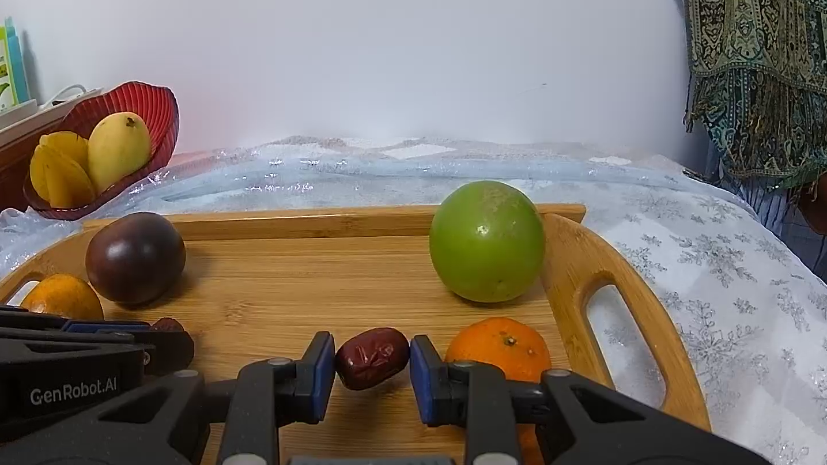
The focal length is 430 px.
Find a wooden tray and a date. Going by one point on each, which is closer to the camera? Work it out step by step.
Wooden tray: pixel (266, 280), depth ≈ 24.3 cm
Date: pixel (372, 355), depth ≈ 13.7 cm
Depths: 13.7 < 24.3
Closer: date
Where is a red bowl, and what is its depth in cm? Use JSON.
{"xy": [154, 103], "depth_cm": 46.4}
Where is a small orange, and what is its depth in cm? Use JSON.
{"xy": [64, 296], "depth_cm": 16.8}
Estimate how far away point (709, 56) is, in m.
0.41
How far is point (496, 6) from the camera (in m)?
0.50
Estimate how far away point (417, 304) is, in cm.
21.5
